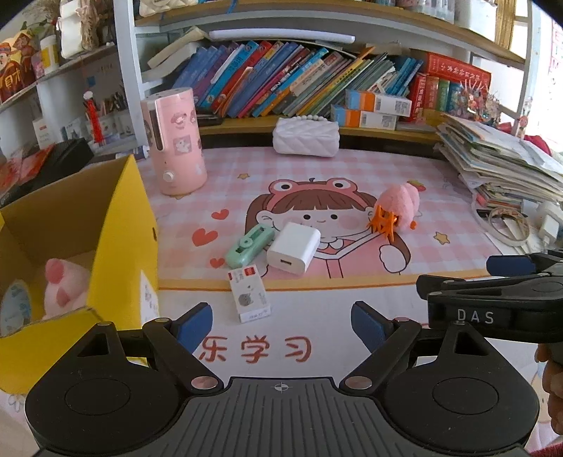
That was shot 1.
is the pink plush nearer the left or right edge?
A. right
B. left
B
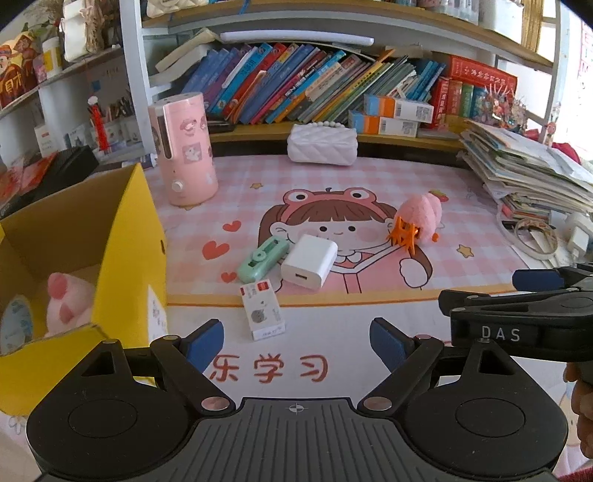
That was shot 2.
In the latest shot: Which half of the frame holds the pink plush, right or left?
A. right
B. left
B
